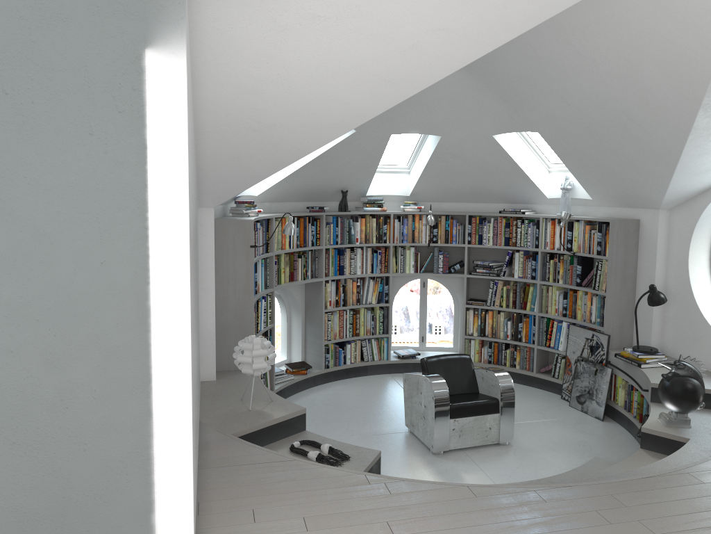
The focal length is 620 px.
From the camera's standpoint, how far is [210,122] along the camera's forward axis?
12.4ft

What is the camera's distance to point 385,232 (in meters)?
7.63

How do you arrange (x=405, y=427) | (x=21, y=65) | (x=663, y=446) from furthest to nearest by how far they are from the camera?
(x=405, y=427)
(x=663, y=446)
(x=21, y=65)

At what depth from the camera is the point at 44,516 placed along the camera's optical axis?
2.55 m

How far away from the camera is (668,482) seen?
11.6 ft

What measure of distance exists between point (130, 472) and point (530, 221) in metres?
5.77

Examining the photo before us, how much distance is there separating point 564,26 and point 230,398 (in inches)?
144

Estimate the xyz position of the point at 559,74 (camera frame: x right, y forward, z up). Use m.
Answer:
(1.60, 4.83, 1.37)

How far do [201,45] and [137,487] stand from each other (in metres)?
2.08

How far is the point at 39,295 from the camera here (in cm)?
246

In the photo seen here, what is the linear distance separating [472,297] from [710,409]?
10.6 ft

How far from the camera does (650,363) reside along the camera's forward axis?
5798mm

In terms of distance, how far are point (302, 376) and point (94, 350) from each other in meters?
4.71

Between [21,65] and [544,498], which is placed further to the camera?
[544,498]

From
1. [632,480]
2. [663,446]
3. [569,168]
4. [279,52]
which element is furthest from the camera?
[569,168]

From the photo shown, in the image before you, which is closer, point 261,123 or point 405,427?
point 261,123

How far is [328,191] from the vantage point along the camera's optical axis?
7.37m

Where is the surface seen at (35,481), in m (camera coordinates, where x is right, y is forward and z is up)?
(-1.31, 2.53, -0.96)

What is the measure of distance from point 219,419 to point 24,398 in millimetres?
2041

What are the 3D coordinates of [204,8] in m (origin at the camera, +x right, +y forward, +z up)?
(-0.69, 2.81, 1.10)

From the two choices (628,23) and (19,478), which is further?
(628,23)

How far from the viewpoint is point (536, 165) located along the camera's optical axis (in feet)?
23.3

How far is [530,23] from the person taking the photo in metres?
3.12
